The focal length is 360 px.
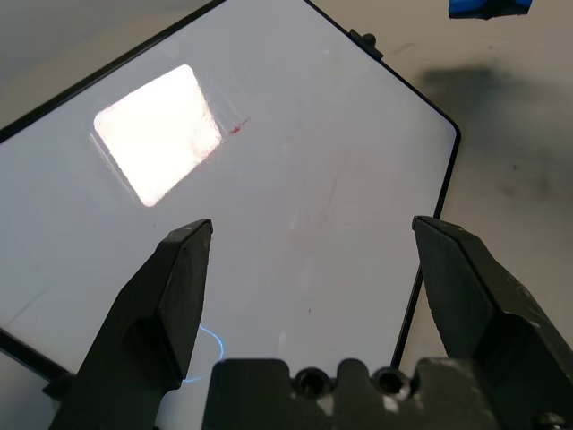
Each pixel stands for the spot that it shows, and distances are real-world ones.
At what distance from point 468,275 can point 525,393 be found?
1.03 inches

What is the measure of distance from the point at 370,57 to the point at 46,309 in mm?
318

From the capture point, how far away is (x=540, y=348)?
67 mm

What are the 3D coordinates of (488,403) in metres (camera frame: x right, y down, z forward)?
(0.033, 0.030, 0.057)

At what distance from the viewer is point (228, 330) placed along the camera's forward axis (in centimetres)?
18.0

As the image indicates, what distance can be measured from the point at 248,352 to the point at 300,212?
90 millimetres

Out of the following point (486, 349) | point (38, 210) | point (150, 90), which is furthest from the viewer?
point (150, 90)

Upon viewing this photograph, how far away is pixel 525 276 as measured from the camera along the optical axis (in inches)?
8.38

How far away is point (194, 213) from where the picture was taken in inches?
7.87

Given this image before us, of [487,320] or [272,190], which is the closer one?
[487,320]

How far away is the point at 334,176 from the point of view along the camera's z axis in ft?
0.818

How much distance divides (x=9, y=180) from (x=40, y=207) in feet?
0.065

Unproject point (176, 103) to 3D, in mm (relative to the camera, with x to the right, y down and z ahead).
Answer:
(-71, -74, 228)

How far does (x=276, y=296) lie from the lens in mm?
196

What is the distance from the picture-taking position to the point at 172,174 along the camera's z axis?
0.205 m

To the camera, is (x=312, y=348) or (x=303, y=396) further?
(x=312, y=348)

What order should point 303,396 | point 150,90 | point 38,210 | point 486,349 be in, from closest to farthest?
point 303,396 < point 486,349 < point 38,210 < point 150,90

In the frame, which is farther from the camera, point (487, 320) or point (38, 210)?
point (38, 210)

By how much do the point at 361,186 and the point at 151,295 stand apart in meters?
0.198

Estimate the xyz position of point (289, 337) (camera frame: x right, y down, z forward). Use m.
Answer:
(0.001, 0.064, 0.189)

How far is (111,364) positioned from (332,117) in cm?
24.4

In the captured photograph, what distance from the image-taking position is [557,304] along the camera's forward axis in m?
0.197

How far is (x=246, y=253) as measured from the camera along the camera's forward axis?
0.201 m
